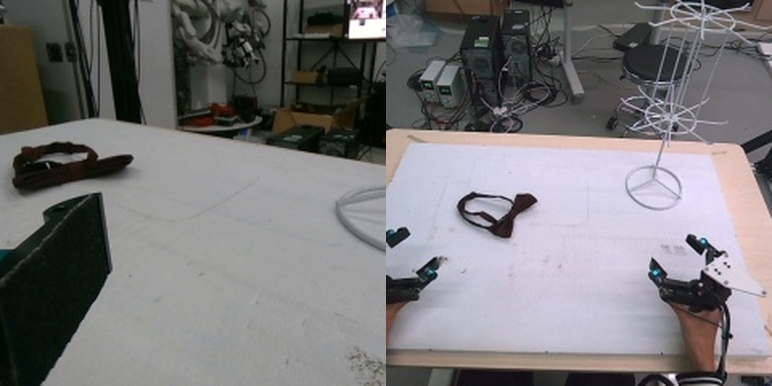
(1) For the log: distance between the surface at [110, 21] and the surface at [197, 28]?
Solution: 6 ft
(2) How far does the surface at [263, 204] sit from the surface at [327, 39]?
Solution: 10 ft
(3) From the surface at [361, 346], how far is the surface at [15, 84]?
Solution: 7 ft
(4) For the surface at [327, 39] and the surface at [137, 217], whose distance to the camera is larger?
Solution: the surface at [327, 39]
(5) At what distance from the camera does the surface at [15, 84] appear?
Solution: 6 ft
(6) Compute the depth difference, the surface at [197, 28] minus the surface at [110, 21].
Solution: 6 ft
(7) From this vantage point, how far off is the surface at [263, 204]?
Solution: 1 ft
